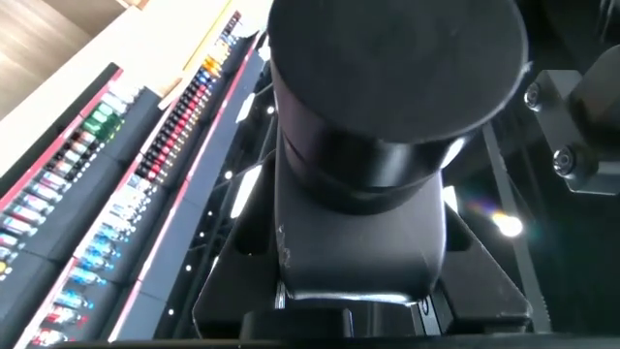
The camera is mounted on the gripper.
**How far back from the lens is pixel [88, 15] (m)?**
Approximately 0.754 meters.

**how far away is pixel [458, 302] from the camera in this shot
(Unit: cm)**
Approximately 7.3 centimeters.

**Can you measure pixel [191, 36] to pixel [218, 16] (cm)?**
Approximately 18.9 centimeters.

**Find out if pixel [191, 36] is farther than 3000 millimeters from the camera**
Nope.

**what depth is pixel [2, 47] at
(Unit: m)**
Approximately 0.630 meters.

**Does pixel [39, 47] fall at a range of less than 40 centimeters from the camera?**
Nope.

